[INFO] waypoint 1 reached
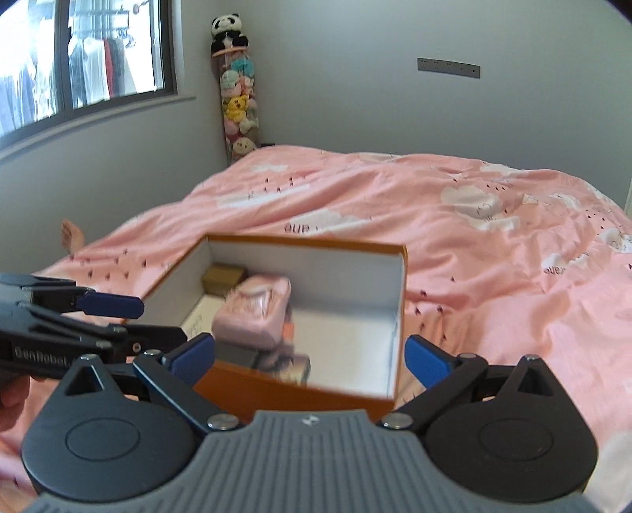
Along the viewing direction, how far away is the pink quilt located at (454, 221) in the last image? 43.7 centimeters.
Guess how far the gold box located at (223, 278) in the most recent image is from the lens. 40.8 centimeters.
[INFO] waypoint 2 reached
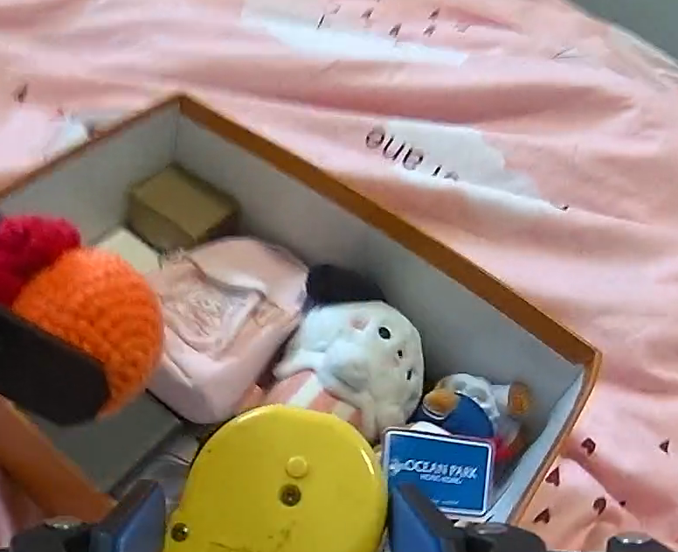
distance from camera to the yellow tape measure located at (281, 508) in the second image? 12.0 centimeters.
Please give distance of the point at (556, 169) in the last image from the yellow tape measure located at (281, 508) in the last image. 47.5 centimeters.
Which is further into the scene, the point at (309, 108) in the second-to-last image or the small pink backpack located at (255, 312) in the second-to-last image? The point at (309, 108) in the second-to-last image.
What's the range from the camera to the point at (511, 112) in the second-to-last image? 127.3 centimeters.
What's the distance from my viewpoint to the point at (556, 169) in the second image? 53.0 centimeters.
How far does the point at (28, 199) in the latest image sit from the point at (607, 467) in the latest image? 35.7 centimeters.
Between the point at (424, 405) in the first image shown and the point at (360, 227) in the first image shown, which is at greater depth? The point at (360, 227) in the first image shown.
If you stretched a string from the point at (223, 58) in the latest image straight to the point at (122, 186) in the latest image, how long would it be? 21.0 centimeters.
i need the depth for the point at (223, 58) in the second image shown 53.6 centimeters.
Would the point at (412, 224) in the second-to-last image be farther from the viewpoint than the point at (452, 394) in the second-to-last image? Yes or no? Yes.
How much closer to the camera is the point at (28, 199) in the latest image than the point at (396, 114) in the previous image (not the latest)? 144.8 centimeters.
